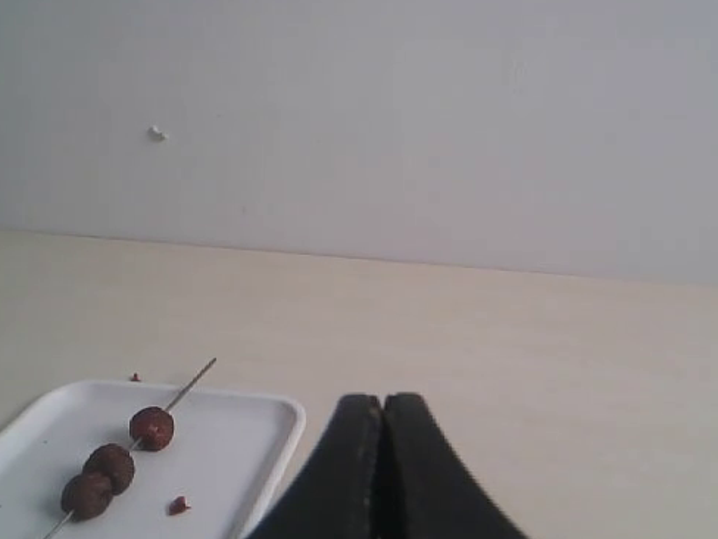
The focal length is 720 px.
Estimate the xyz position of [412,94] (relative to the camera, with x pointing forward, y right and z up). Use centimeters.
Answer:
(65.2, 4.9, 15.8)

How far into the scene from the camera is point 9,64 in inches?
29.90

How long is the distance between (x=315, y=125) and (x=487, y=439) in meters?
0.36

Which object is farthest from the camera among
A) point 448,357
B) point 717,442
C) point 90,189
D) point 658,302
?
point 90,189

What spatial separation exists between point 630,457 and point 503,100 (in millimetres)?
324

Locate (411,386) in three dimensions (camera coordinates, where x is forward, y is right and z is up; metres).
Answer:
(0.524, 0.038, -0.084)

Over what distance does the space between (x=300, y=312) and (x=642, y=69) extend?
35.1 cm

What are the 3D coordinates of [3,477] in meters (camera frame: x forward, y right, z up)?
(0.445, -0.211, -0.123)

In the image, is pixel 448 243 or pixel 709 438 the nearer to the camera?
pixel 709 438

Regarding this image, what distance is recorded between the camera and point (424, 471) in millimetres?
91

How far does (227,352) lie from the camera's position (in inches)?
22.55

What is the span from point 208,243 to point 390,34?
30.6 cm

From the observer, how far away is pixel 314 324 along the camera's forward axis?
61.3 cm

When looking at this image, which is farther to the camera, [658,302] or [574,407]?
[658,302]

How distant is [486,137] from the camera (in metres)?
0.65

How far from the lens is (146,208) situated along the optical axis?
0.79 m

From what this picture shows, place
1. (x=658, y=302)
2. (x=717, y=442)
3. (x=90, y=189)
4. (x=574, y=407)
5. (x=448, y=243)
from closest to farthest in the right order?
(x=717, y=442) → (x=574, y=407) → (x=658, y=302) → (x=448, y=243) → (x=90, y=189)

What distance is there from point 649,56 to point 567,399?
0.952 feet

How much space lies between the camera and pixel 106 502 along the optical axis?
418 millimetres

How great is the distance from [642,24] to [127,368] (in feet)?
1.59

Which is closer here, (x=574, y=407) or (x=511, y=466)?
(x=511, y=466)

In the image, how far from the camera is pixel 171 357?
570 millimetres

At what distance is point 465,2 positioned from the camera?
0.60 meters
